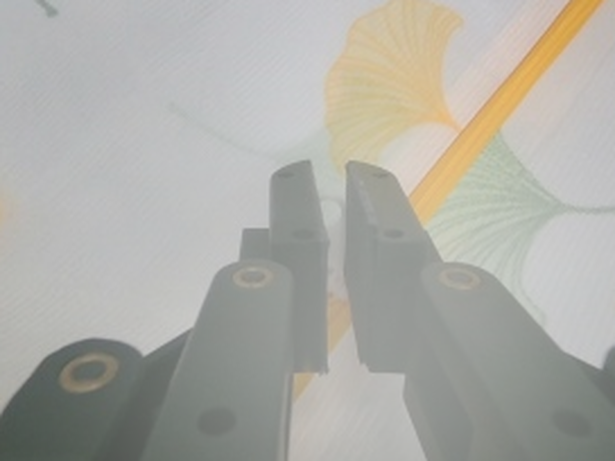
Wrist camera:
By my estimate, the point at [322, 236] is 7.7 centimeters from the camera.
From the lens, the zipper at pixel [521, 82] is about 12.3 centimeters away.
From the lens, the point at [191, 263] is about 10.7 centimeters away.
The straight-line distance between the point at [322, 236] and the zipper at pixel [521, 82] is 7.9 centimeters.
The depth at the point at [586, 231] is 11.5 centimeters.
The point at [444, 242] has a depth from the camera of 11.2 centimeters.
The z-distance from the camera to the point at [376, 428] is 10.1 centimeters.
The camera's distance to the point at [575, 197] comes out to 11.7 centimeters.
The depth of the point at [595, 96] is 12.4 centimeters.
